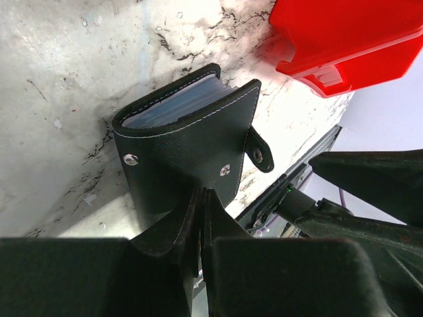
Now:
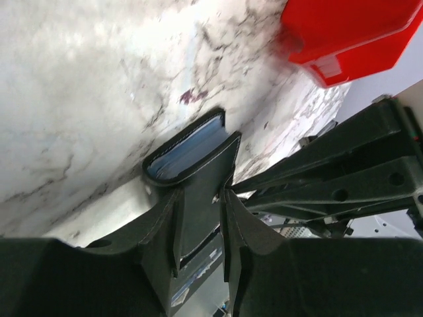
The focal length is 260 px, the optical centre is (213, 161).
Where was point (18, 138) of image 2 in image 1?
out of view
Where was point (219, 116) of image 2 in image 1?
moved
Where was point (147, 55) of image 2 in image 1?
[73, 70]
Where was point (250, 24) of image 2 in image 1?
[228, 27]
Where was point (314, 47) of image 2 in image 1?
[308, 55]
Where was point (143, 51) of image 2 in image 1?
[65, 65]
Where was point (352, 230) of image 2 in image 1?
hidden
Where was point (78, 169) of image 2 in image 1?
out of view
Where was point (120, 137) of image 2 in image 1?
[48, 172]
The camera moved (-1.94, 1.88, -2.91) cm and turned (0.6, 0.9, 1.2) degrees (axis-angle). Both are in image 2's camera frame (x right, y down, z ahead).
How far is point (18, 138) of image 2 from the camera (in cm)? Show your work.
Same point in image 1: out of view, so can't triangulate
Depth by eye ≈ 8.9 cm
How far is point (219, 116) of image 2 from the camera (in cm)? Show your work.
Same point in image 1: it moved, so can't triangulate
Depth by eye ≈ 18.3 cm
